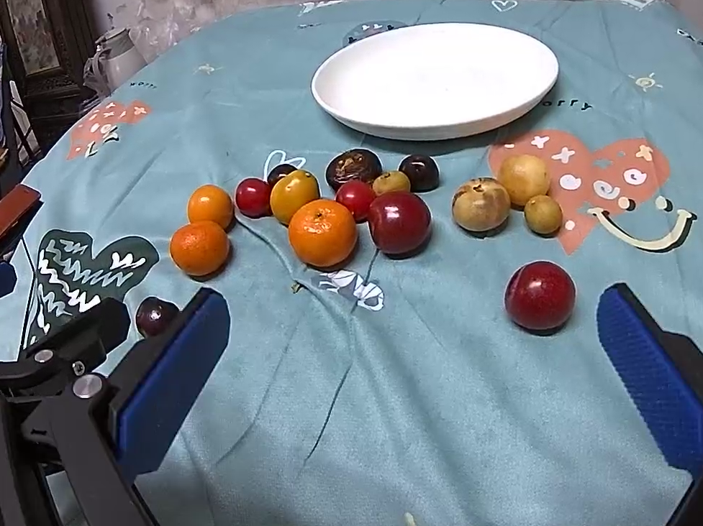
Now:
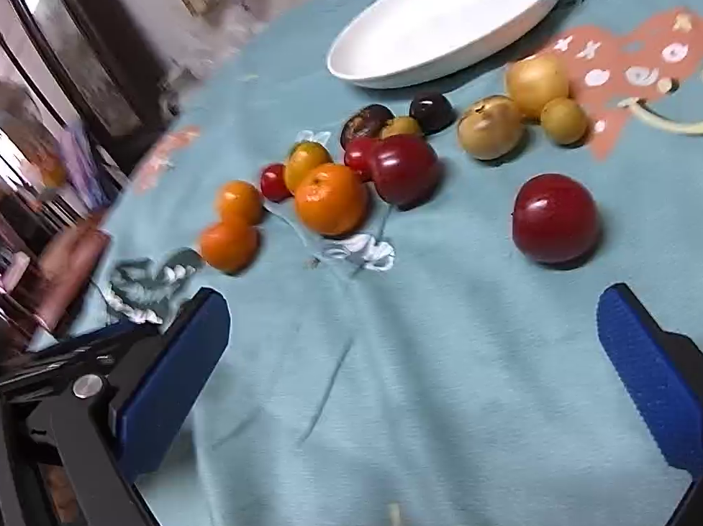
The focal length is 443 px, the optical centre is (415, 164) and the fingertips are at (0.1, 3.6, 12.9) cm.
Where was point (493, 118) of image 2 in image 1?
[490, 200]
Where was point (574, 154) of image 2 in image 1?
[547, 243]
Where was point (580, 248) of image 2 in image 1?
[558, 321]
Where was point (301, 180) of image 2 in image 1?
[297, 208]
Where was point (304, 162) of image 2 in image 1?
[298, 189]
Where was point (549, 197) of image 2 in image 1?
[546, 281]
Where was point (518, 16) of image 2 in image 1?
[513, 108]
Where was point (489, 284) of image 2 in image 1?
[480, 339]
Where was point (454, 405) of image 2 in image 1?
[454, 434]
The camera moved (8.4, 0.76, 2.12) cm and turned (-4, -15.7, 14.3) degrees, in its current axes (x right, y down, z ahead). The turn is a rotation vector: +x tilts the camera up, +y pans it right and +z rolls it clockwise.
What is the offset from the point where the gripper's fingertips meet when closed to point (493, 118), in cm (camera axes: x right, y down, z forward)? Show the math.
In image 1: (490, 200)
Lens distortion: small
Without the rotation = (490, 200) rotated by (4, 15.7, -14.3) degrees = (626, 134)
Parallax in x = 626 - 493 = 133 px
Pixels from centre = 626 - 415 = 211 px
Depth = (focal length × move right - pixels from centre × move ahead) / parallax = (443 × 8.4 - 211 × 2.12) / 133 = (3721.2 - 447.32) / 133 = 3273.88 / 133 = 24.6 cm
Right of the camera = (x - centre x) × depth / focal length = (493 - 415) × 24.6 / 443 = 4.3 cm
Down from the camera = (y - centre y) × depth / focal length = (118 - 164) × 24.6 / 443 = -2.6 cm
Offset = (right, down, depth) - fingertips = (4.3, -2.6, 24.6) - (0.1, 3.6, 12.9) = (4.2, -6.2, 11.7) cm
Between the fingers? no
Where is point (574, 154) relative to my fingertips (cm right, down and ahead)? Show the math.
In image 1: (547, 243)
Lens distortion: small
Without the rotation = (547, 243) rotated by (4, 15.7, -14.3) degrees = (706, 164)
Parallax in x = 706 - 574 = 132 px
Pixels from centre = 706 - 415 = 291 px
Depth = (focal length × move right - pixels from centre × move ahead) / parallax = (443 × 8.4 - 291 × 2.12) / 132 = (3721.2 - 616.92) / 132 = 3104.28 / 132 = 23.5 cm
Right of the camera ≈ 8.8 cm
Down from the camera ≈ -0.5 cm
Offset = (right, down, depth) - fingertips = (8.8, -0.5, 23.5) - (0.1, 3.6, 12.9) = (8.7, -4.1, 10.6) cm
Between the fingers? no
